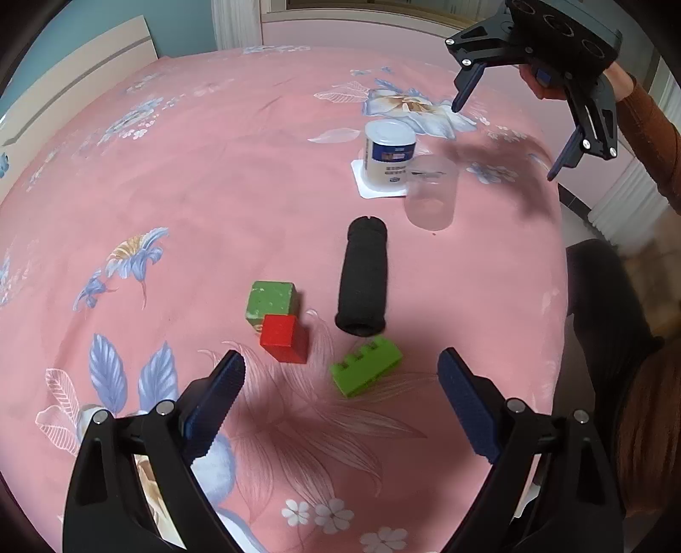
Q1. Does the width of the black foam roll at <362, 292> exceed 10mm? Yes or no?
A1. Yes

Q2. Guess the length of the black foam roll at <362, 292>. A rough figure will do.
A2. 88mm

